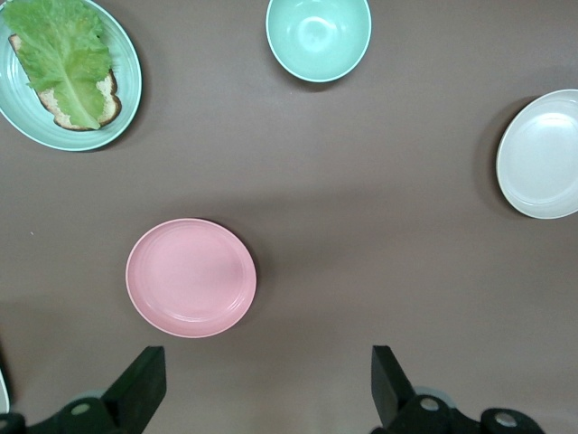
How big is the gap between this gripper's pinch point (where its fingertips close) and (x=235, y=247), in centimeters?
39.0

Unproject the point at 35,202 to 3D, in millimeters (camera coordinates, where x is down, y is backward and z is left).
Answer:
(-28, -519, 383)

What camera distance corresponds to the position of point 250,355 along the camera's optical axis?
603 millimetres

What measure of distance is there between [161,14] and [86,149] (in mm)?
212

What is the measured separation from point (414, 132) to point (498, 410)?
1.604 ft

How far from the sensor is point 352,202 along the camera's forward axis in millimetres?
552

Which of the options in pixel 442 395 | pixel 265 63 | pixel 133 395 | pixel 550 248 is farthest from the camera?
pixel 442 395

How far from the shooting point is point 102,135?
0.494 metres

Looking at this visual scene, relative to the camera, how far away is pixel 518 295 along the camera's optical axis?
2.004 ft

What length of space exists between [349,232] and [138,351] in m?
0.407

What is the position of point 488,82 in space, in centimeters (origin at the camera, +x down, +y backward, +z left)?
(-20.8, -52.2, -29.5)

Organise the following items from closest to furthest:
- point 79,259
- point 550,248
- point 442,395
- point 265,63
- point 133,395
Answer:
point 133,395 → point 265,63 → point 79,259 → point 550,248 → point 442,395

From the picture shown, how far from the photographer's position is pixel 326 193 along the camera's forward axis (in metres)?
0.546

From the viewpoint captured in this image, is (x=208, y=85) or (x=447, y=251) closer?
(x=208, y=85)

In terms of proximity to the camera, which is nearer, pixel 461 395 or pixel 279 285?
pixel 279 285

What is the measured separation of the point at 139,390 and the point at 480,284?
0.611m

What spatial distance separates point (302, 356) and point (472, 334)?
0.309m

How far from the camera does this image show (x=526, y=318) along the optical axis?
2.045 ft

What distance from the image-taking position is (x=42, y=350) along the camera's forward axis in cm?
57.6

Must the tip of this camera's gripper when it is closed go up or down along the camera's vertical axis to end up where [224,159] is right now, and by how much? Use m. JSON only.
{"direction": "up", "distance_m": 0.154}

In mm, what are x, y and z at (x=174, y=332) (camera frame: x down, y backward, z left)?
(179, -561, 188)

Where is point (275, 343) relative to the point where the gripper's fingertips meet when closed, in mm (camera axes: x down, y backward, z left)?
(148, -437, 19)

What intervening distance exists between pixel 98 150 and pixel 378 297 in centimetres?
49.5

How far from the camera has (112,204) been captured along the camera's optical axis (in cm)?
52.8

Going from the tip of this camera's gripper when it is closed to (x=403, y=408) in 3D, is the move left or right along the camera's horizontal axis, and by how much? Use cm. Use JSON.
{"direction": "right", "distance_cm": 4.5}

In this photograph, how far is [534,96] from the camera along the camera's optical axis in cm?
53.2
